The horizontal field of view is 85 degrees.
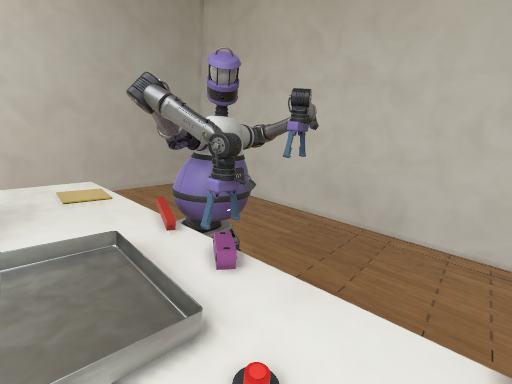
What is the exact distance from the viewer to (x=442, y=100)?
110.71 inches

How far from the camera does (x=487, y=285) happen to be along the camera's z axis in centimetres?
235.0

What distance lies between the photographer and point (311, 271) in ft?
7.676

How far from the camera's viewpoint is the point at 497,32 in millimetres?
2490

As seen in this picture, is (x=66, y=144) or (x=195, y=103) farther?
(x=195, y=103)

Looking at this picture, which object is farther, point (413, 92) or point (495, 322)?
point (413, 92)

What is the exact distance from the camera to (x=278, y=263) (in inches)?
95.63

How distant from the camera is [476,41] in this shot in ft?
8.492

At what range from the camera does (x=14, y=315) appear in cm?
54.3

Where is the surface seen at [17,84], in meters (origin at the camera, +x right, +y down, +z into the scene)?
(-2.721, -1.227, 3.163)

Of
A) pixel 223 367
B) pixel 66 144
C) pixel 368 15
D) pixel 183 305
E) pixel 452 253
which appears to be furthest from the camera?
pixel 66 144

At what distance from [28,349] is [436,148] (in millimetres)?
3404

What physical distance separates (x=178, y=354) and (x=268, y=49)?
4289 mm

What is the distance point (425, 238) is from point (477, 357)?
1.700m

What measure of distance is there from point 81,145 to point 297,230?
10.233 ft

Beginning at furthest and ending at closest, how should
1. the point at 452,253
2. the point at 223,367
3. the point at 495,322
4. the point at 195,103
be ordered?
the point at 195,103, the point at 452,253, the point at 495,322, the point at 223,367

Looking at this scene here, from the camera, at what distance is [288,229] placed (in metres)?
3.254

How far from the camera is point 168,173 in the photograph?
16.206 feet

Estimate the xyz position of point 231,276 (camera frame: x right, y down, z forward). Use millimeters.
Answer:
(-67, 229, 753)

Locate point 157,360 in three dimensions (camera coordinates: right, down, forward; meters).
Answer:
(-0.169, 0.289, 0.475)

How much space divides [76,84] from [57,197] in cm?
304.8

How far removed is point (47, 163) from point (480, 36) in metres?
4.957

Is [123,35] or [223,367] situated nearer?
[223,367]
